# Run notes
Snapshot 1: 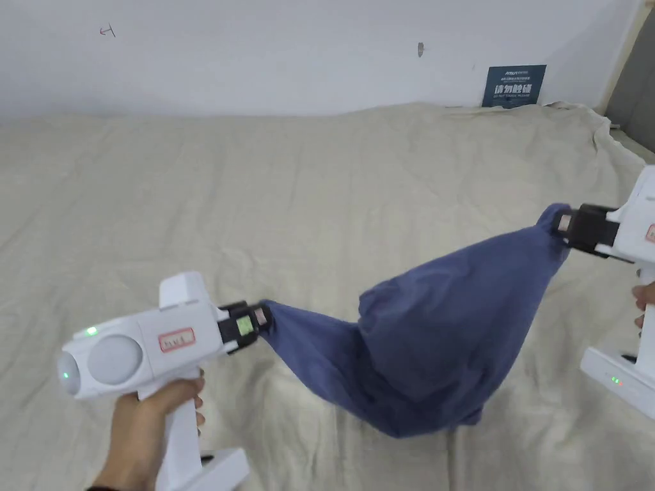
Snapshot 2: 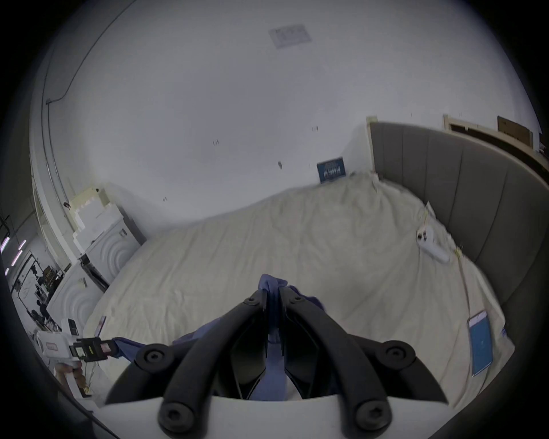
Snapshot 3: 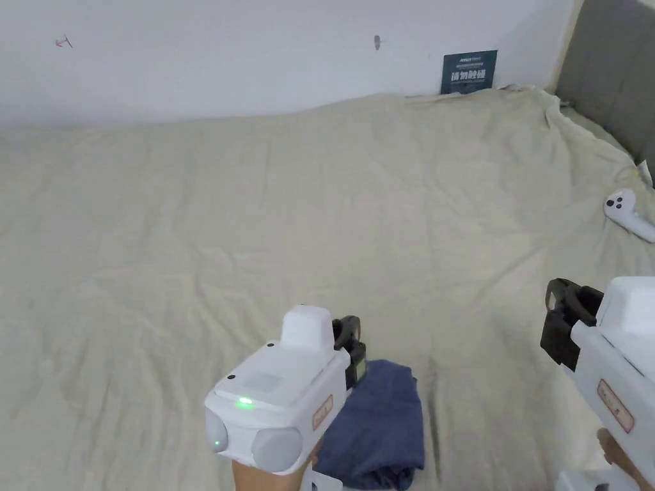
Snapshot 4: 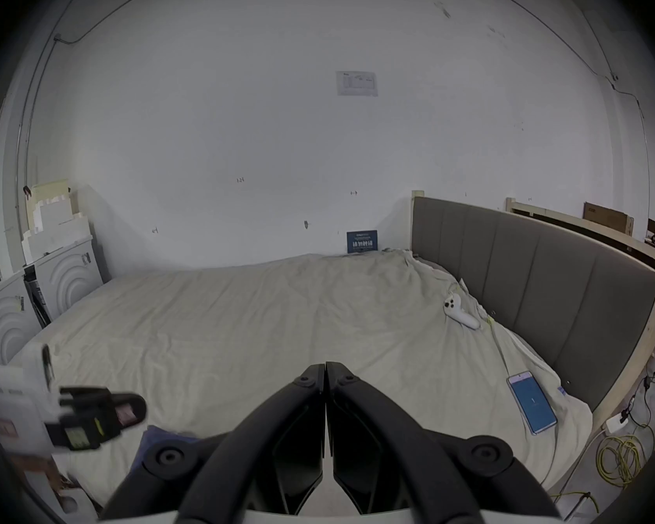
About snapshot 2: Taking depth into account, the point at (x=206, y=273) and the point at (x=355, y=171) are 1037 millimeters apart.
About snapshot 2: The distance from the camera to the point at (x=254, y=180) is 1039 millimeters.
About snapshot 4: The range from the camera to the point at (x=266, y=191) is 1120 millimeters.
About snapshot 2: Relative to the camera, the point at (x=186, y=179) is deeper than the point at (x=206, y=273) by 442 millimeters.
